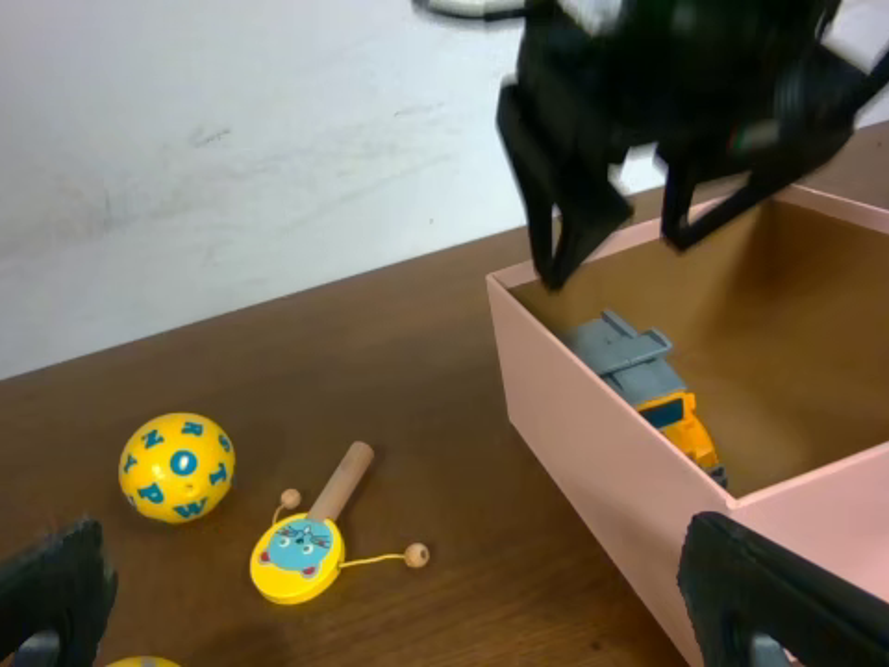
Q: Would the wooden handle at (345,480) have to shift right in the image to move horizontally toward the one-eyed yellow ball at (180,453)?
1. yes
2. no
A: 2
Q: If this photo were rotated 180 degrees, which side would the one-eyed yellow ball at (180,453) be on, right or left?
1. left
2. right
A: 2
